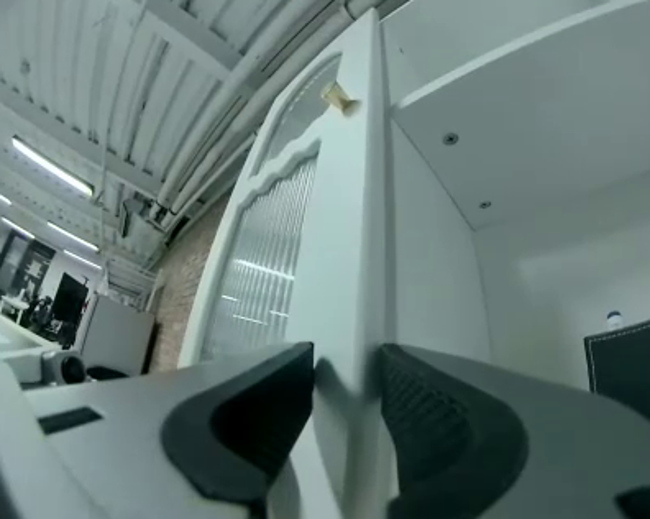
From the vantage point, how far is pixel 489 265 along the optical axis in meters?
0.296

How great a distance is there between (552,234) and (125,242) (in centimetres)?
497.6

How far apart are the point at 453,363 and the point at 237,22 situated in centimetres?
172.2

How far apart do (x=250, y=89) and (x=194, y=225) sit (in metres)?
1.542

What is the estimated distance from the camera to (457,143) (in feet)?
0.651

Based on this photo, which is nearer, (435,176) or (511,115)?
(511,115)

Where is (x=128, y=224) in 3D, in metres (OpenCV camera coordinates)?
(-2.744, -0.415, 3.000)

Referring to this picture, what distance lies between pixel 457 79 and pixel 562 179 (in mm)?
189

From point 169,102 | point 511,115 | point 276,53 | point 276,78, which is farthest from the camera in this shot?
point 169,102

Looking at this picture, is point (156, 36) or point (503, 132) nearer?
point (503, 132)

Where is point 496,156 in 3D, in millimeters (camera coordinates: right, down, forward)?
(172, -101, 201)

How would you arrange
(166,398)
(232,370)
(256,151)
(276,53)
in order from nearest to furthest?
(166,398), (232,370), (256,151), (276,53)

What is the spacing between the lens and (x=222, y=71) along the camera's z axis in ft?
3.645

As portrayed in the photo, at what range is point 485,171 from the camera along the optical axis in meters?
0.223

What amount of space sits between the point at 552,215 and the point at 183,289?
198.9cm

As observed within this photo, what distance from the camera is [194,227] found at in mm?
2301

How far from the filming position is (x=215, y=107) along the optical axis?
3.763 ft

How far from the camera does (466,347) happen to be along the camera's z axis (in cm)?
18.7

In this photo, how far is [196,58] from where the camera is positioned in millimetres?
1036

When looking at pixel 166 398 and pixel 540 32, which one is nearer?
pixel 166 398

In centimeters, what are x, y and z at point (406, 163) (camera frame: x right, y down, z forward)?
(6.6, -7.9, 18.7)

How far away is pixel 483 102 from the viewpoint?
0.155 m

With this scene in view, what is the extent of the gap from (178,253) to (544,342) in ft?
9.324
